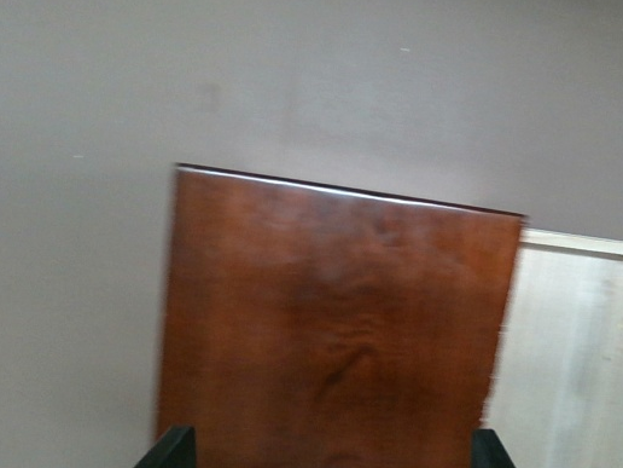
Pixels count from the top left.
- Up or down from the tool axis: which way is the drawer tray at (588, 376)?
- Down.
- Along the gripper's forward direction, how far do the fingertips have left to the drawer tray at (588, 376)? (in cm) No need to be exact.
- 29 cm.
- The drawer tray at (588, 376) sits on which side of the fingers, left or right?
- Right.
